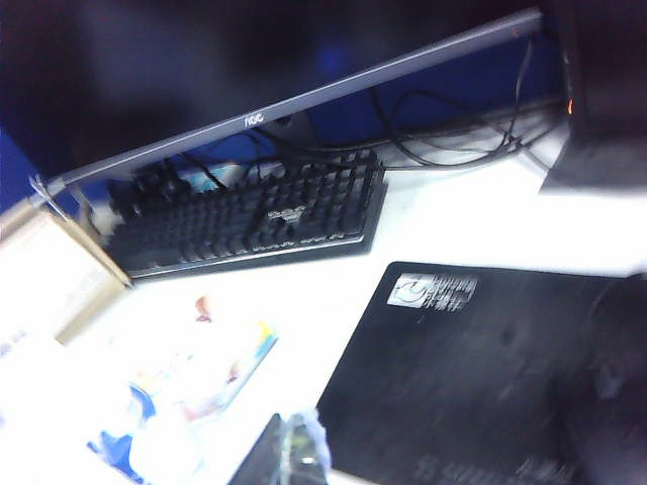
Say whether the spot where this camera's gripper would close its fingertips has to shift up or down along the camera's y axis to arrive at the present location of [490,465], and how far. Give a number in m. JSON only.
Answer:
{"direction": "down", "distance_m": 0.099}

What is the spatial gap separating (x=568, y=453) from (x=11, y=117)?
65.0 centimetres

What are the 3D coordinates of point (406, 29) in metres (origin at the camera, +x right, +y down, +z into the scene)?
(0.074, -0.203, 0.443)

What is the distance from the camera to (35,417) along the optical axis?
488 mm

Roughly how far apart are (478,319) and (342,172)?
24.0cm

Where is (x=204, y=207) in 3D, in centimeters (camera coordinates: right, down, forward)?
(-16.8, -4.5, 61.8)

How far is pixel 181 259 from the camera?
0.575 meters

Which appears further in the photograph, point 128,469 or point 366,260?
point 366,260

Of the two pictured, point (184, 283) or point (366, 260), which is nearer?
point (366, 260)

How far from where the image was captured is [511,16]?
1.387ft

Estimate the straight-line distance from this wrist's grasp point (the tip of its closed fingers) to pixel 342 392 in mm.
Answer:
281

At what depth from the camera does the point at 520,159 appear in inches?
20.10

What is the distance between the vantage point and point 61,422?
468 millimetres

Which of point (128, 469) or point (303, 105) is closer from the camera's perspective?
point (128, 469)

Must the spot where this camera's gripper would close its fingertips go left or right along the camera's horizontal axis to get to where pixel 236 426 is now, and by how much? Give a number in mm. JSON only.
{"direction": "left", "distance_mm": 68}

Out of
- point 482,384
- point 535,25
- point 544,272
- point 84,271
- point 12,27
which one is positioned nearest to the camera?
point 482,384

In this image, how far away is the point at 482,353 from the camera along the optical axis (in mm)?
341

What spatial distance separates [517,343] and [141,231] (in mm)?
519

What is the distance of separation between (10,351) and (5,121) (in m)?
0.274

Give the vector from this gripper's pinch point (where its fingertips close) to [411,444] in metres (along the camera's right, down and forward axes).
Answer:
(0.064, 0.099, 0.214)

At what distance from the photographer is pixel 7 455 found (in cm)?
46.0

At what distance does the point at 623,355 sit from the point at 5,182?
0.881 metres

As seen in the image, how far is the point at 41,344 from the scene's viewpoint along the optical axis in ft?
1.704

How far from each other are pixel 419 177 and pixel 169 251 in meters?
0.326

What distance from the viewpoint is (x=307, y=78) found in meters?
0.485

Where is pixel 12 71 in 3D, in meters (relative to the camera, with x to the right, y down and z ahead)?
(-0.352, -0.189, 0.510)

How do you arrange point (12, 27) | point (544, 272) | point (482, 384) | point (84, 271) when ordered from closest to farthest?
point (482, 384)
point (544, 272)
point (12, 27)
point (84, 271)
